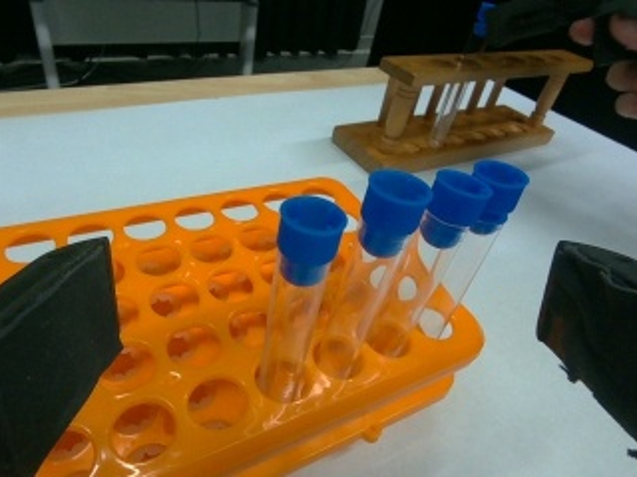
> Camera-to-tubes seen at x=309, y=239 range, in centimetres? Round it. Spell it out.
Ten centimetres
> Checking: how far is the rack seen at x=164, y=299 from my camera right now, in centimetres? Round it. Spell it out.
Sixteen centimetres
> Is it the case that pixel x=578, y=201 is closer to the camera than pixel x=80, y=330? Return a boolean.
False
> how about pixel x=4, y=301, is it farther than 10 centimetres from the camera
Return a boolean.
False
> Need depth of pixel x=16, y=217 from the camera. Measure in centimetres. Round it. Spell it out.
Twenty-four centimetres
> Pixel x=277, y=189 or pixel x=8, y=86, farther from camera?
Pixel x=8, y=86
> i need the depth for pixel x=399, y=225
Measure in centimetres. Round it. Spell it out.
Eleven centimetres
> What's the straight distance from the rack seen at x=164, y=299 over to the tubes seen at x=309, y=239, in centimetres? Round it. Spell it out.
Nine centimetres
